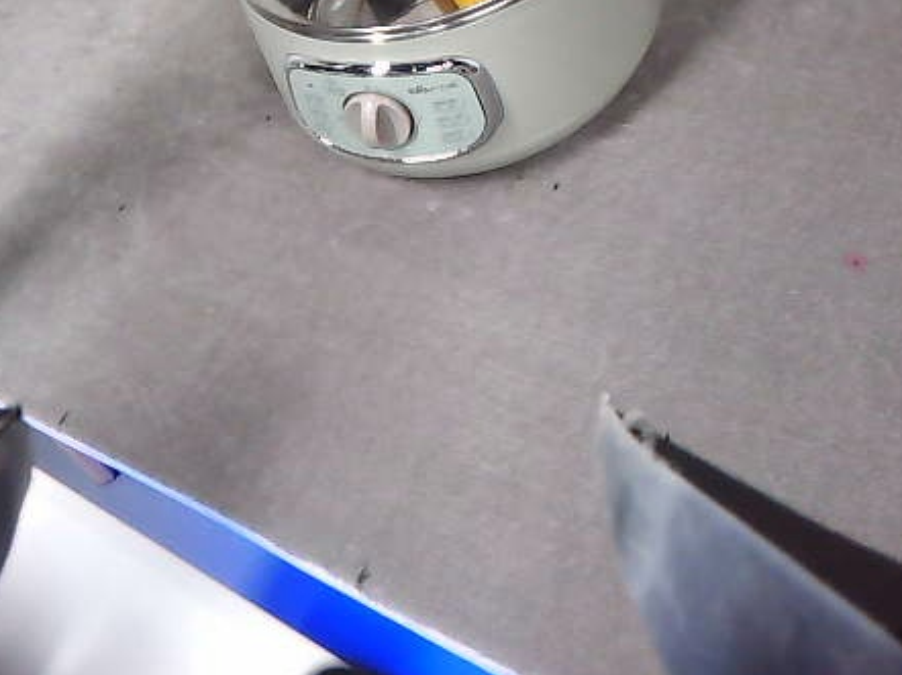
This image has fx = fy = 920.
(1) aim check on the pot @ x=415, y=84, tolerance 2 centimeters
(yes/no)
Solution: no
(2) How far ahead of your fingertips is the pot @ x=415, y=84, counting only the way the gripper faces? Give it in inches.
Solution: 13.8 inches
